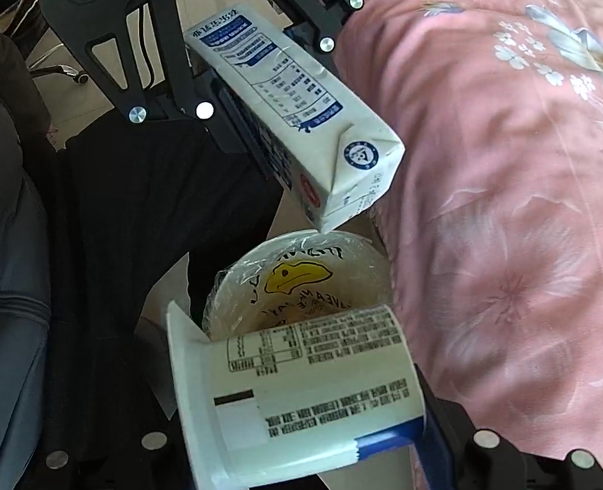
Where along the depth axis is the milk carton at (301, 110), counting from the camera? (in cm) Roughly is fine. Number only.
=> 13
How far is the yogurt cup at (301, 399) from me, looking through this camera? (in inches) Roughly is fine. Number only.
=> 3
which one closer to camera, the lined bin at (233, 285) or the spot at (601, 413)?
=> spot at (601, 413)
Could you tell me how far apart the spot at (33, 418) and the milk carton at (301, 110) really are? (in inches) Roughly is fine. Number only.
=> 10
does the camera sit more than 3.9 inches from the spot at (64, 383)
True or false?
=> true
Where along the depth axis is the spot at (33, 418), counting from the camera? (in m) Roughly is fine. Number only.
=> 0.16
